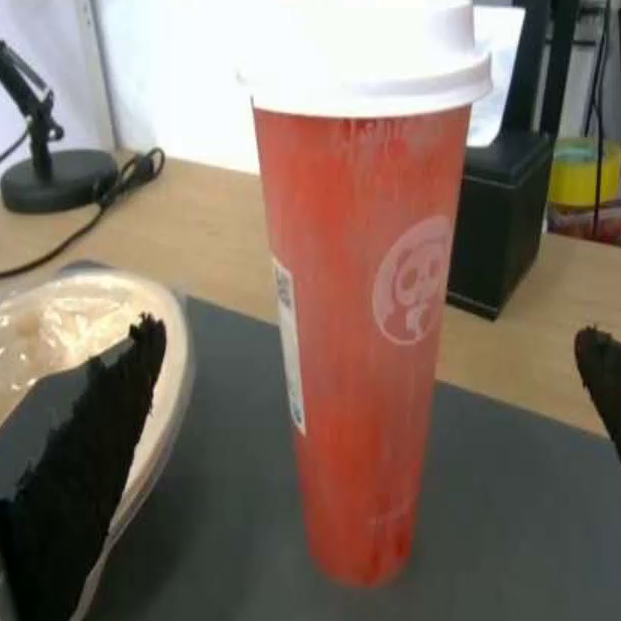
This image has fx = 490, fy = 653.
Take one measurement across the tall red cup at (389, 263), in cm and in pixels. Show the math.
Actual size ≈ 15.1 cm
Opposite edges: (368, 69), (416, 507)
Size in the image = √((416 - 368)² + (507 - 69)²) = 441 px
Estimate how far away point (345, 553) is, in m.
0.225
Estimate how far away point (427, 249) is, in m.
0.163
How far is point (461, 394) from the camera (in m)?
0.342
